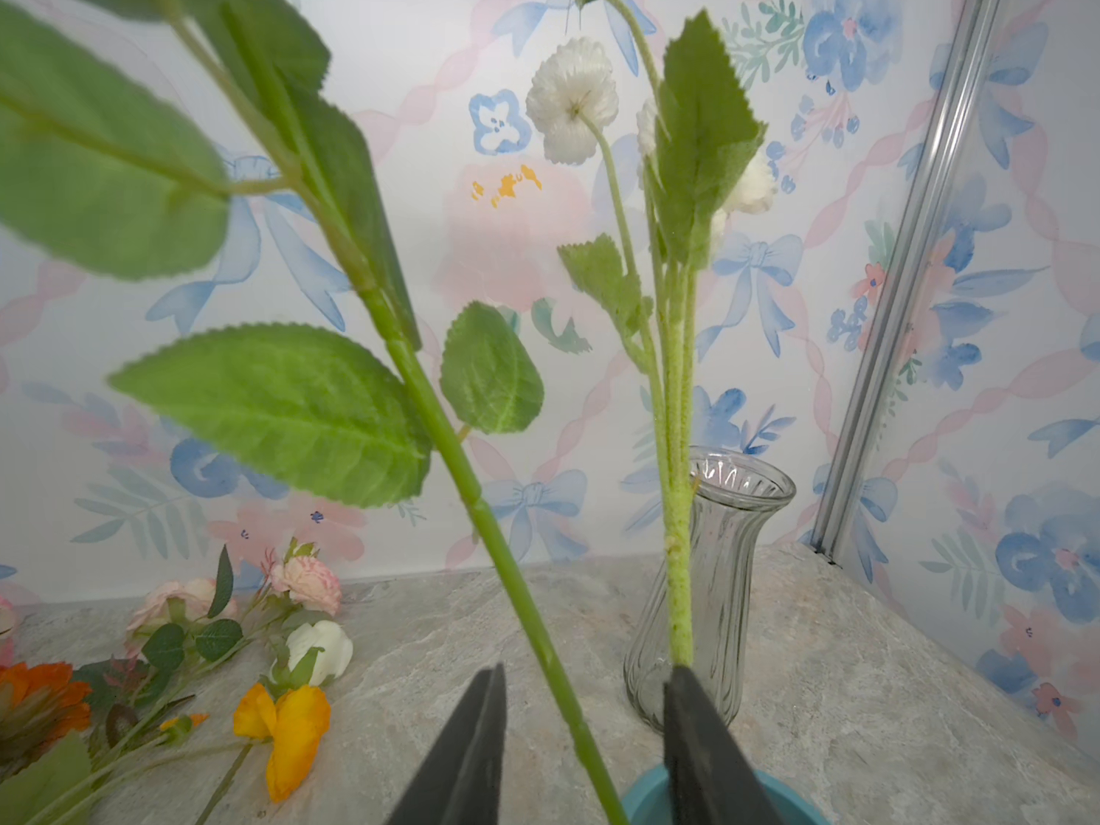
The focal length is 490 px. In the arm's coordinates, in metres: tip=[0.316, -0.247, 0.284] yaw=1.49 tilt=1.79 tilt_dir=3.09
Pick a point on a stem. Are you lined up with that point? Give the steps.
Stem: pixel (243, 752)
Going straight down, the gripper lands: below the image
Offset right in the image ~ -0.196 m
Offset up in the image ~ 0.208 m
Image right, in the arm's axes = (cos(yaw), sin(yaw)) = (cos(1.49), sin(1.49)) = (0.081, 0.997)
Image up, in the arm's axes = (-sin(yaw), cos(yaw)) = (-0.997, 0.081)
Move = offset right * image right + offset up * image up = -0.196 * (0.081, 0.997) + 0.208 * (-0.997, 0.081) = (-0.223, -0.179) m
Target = tip + move = (0.316, -0.247) + (-0.223, -0.179) = (0.093, -0.426) m
Length of the move = sqrt((-0.223)**2 + (-0.179)**2) = 0.286 m
Lined up (within 0.02 m)? 0.286 >= 0.02, so no
